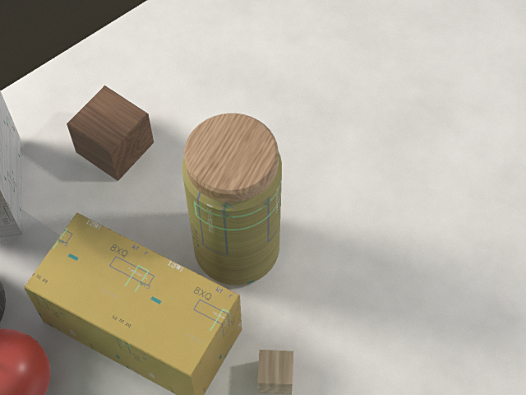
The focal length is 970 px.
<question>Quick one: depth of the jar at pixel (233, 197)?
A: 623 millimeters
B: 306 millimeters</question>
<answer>A</answer>
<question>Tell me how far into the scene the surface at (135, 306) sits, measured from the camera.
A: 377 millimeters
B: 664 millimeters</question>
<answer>B</answer>
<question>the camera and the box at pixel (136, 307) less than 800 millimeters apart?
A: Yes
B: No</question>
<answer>A</answer>
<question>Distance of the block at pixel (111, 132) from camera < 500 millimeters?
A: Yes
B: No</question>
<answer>B</answer>
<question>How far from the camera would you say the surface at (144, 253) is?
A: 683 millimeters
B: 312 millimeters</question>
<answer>A</answer>
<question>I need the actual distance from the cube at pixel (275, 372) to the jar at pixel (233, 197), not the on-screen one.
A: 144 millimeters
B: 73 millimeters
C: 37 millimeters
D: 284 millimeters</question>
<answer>A</answer>
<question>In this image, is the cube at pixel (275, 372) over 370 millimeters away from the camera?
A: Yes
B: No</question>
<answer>A</answer>
